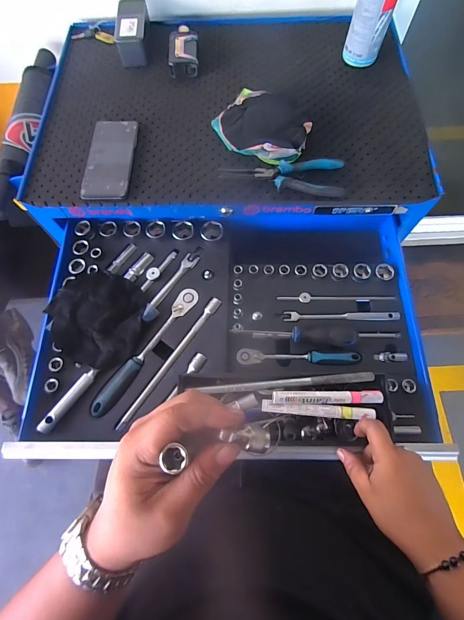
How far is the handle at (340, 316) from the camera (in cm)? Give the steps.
Edges: (281, 316), (400, 316)
Real span across the view ≈ 19.5 cm
Apparent span = 400 - 281 = 119 px
Focal length ≈ 310 px
Depth = focal length · real span / apparent span = 310 · 19.5 / 119 = 50.8 cm
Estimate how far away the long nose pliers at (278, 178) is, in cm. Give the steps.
Edges: (219, 169), (342, 168)
Real span across the view ≈ 19.7 cm
Apparent span = √((342 - 219)² + (169 - 168)²) = 123 px
Depth = focal length · real span / apparent span = 310 · 19.7 / 123 = 49.7 cm
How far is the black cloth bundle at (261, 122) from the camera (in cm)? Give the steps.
Edges: (213, 118), (304, 149)
Real span across the view ≈ 16.4 cm
Apparent span = √((304 - 213)² + (149 - 118)²) = 96 px
Depth = focal length · real span / apparent span = 310 · 16.4 / 96 = 53.0 cm
